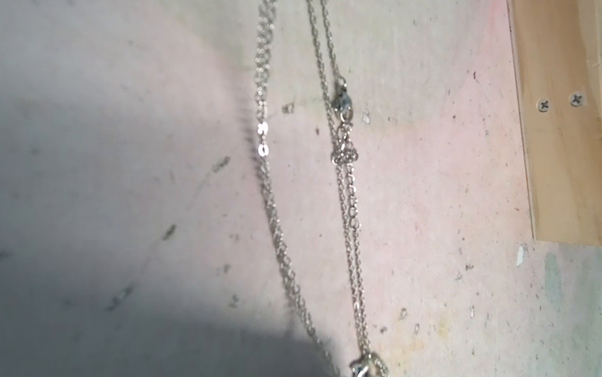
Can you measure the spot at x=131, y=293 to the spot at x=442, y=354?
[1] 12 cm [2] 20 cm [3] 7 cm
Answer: 1
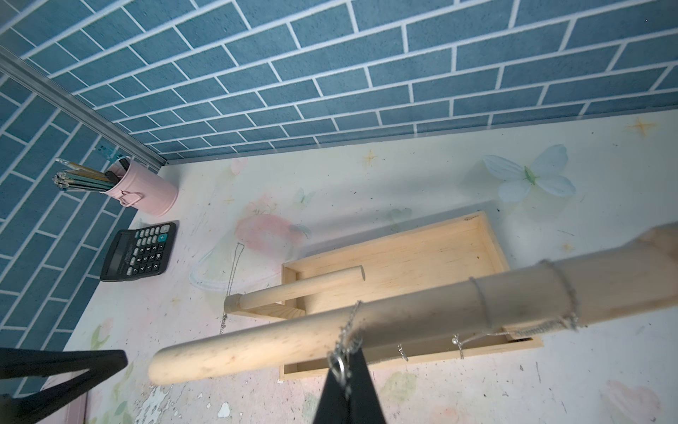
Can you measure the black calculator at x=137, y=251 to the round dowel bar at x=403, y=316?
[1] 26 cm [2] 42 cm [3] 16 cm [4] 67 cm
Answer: 4
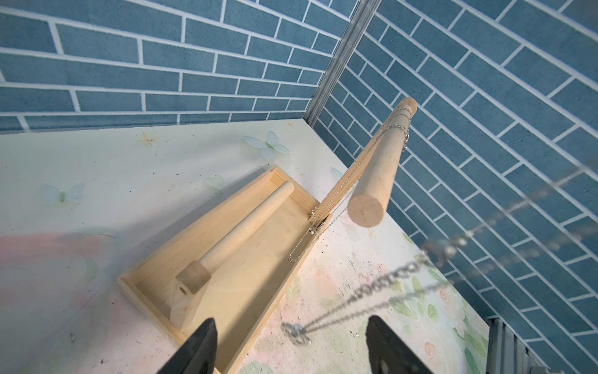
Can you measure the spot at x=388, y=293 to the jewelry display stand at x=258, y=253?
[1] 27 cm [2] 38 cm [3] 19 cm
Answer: 1
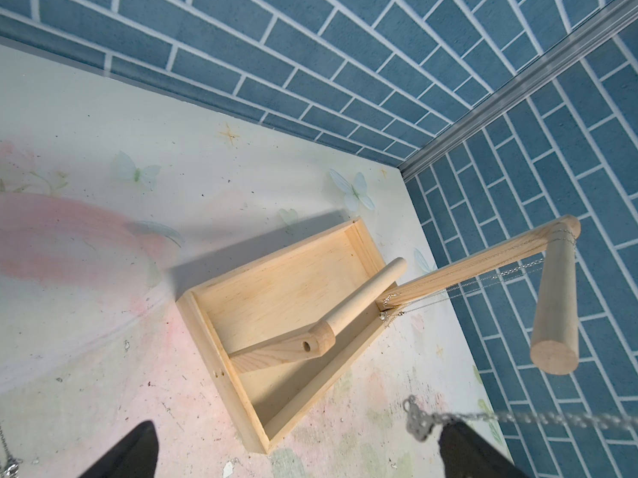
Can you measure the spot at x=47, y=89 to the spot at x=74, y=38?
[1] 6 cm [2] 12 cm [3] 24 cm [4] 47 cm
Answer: 1
